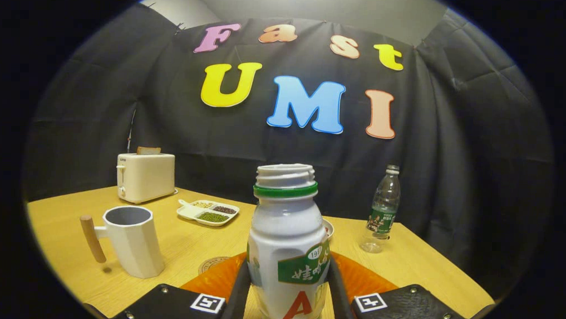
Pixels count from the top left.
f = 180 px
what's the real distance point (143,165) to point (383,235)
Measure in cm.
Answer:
approx 78.6 centimetres
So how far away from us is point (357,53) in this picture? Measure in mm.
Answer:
It's 795 millimetres away.
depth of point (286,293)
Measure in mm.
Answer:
83 millimetres.
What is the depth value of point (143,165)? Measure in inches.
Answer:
The depth is 20.9 inches.
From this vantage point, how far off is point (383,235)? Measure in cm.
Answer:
Depth: 32.4 centimetres.
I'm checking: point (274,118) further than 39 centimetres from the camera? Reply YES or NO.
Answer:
YES
